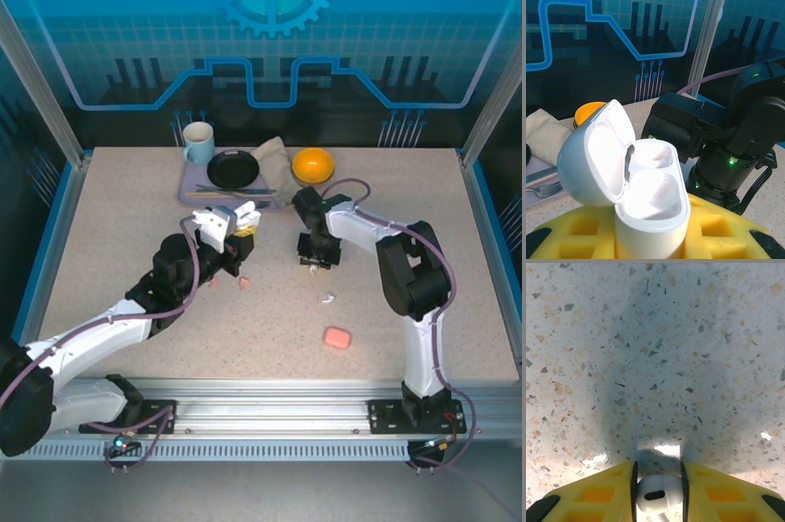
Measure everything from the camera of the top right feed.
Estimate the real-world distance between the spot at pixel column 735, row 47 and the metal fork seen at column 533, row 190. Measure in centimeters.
approx. 71.3 centimeters
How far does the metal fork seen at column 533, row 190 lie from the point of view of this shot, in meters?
approx. 0.356 meters
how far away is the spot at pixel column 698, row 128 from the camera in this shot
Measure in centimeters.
approx. 21.1 centimeters
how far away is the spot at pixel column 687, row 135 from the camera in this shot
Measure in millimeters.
approx. 223 millimeters
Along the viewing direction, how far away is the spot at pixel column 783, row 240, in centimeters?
approx. 36.8 centimeters
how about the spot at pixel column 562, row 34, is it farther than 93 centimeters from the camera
no
